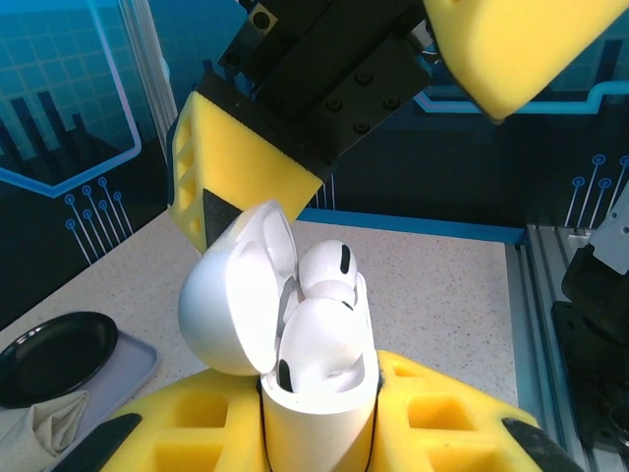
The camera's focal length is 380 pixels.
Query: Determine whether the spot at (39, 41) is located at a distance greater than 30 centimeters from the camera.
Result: Yes.
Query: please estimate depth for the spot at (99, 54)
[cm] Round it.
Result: 67 centimeters.
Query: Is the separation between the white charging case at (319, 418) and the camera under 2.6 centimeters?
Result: No.
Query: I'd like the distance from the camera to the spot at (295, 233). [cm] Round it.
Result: 73 centimeters.
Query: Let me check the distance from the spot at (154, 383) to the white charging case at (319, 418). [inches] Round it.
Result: 19 inches.
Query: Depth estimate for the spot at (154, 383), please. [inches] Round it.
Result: 18 inches.
